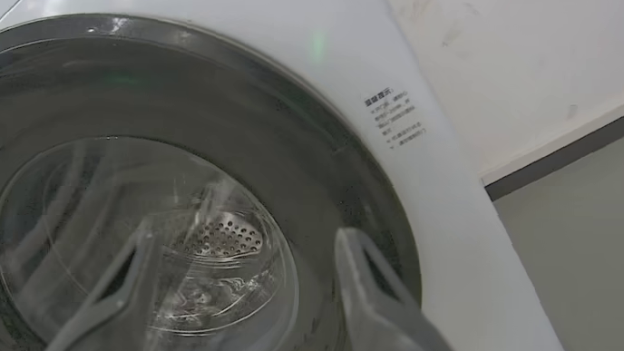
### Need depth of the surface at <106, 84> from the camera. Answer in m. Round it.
The surface at <106, 84> appears at a camera distance of 0.33 metres.

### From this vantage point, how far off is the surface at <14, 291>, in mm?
The estimated depth of the surface at <14, 291> from the camera is 425 millimetres.

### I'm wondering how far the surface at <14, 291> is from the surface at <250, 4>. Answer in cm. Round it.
distance from the surface at <250, 4> to the surface at <14, 291> is roughly 37 centimetres

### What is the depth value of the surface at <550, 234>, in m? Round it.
From where the picture was taken, the surface at <550, 234> is about 0.90 metres away.

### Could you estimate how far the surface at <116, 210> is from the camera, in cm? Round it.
The camera sees the surface at <116, 210> at a depth of 44 centimetres.

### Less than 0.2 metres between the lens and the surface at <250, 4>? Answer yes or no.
No

